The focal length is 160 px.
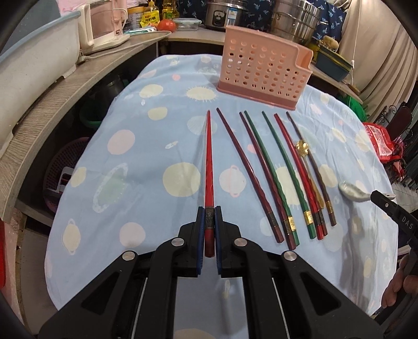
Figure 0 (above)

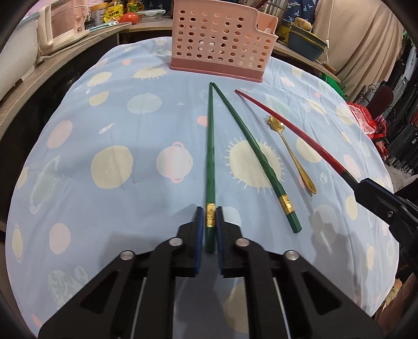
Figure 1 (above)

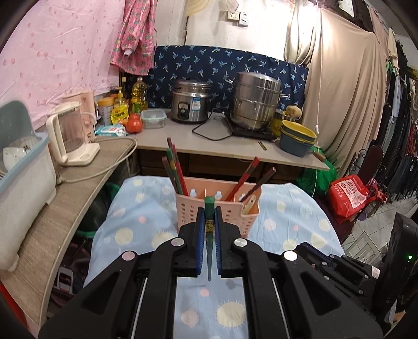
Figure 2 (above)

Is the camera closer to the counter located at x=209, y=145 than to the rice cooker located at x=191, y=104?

Yes

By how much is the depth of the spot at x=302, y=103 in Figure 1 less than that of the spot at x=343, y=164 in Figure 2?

786 millimeters

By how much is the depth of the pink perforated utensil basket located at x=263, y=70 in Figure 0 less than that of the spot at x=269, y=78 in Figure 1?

43 millimeters

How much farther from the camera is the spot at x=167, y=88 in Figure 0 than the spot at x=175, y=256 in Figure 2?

233 millimeters

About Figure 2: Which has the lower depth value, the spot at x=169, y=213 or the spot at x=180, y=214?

The spot at x=180, y=214

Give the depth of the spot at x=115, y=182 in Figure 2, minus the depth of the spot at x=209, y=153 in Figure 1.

577 millimeters

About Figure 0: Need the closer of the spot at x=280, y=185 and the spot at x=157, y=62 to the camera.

The spot at x=280, y=185

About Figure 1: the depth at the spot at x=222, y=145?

170 millimeters

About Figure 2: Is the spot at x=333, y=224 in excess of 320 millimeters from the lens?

Yes

